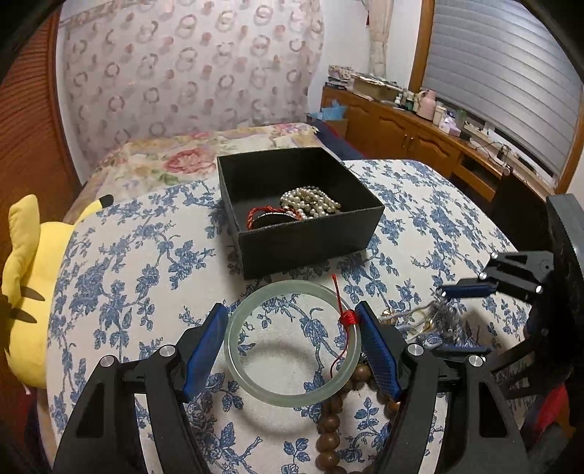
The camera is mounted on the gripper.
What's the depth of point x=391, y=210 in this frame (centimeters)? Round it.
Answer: About 28cm from the camera.
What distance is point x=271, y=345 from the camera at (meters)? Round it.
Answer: I'd estimate 0.15m.
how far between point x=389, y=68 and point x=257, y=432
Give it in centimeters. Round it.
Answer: About 244cm, straight-line.
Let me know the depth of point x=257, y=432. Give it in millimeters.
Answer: The depth is 107mm.
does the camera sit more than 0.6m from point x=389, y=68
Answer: Yes.
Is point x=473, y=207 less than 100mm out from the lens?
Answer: No.
